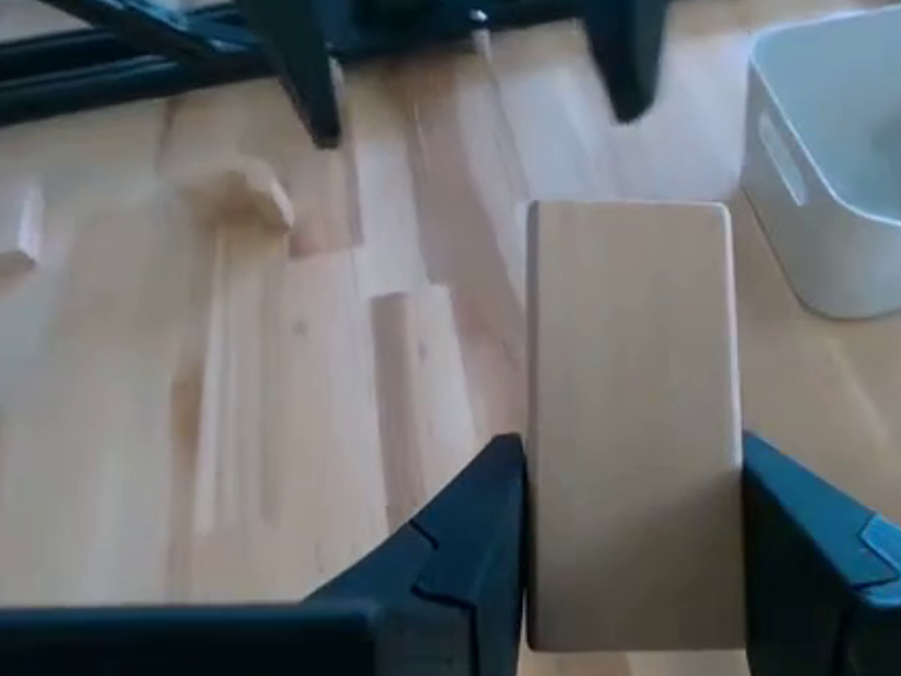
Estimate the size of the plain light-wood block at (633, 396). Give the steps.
True span ~ 6.2 cm
Opposite edges: (632, 202), (636, 648)
Span in the image = sqrt((636 - 632)**2 + (648 - 202)**2) = 446 px
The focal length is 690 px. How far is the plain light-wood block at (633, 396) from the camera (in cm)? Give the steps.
Distance from the camera = focal length * true span / span in the image = 690 * 6.2 / 446 = 9.6 cm
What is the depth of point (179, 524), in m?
0.312
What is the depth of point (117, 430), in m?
0.340
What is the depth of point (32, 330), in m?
0.378
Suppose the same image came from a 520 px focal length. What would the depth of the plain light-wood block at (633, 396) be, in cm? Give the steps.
Distance from the camera = focal length * true span / span in the image = 520 * 6.2 / 446 = 7.2 cm
